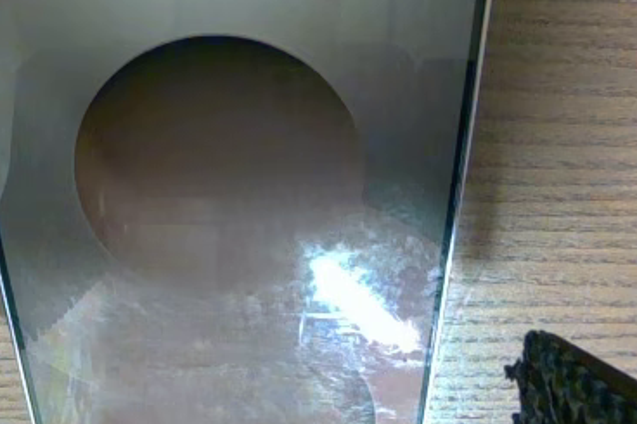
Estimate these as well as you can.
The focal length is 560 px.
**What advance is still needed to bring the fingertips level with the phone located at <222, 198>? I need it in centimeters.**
About 1.5 centimetres

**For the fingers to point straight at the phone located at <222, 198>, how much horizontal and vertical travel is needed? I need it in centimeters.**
Left 0.6 centimetres; up 2.3 centimetres

